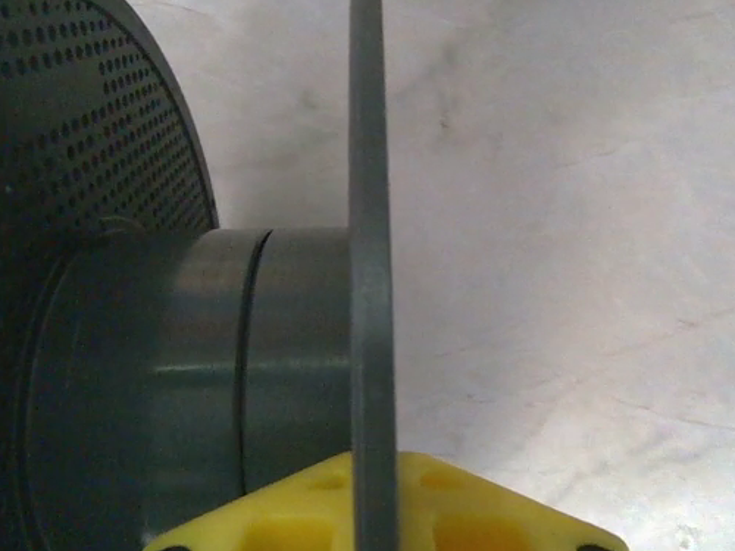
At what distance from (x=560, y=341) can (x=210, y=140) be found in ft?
0.554

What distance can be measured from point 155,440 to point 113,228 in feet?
0.189

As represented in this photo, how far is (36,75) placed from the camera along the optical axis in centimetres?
11.2

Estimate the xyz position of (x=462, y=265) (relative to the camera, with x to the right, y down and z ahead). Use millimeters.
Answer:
(40, -4, 240)

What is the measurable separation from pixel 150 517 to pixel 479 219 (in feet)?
0.561

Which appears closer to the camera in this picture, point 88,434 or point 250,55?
point 88,434

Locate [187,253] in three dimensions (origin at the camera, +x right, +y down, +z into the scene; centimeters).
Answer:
(-3.9, -0.5, 12.5)

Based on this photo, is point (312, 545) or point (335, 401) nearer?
point (312, 545)

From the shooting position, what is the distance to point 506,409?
0.240m

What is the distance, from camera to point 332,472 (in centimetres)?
8.3

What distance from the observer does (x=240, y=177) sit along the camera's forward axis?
24.2cm

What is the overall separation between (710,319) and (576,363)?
0.194 feet

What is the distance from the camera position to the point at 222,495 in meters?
0.110

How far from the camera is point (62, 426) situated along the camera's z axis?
0.357 ft

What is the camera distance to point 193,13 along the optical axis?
24.2 cm

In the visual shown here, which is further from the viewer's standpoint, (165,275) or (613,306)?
(613,306)

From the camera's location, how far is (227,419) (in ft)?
0.356
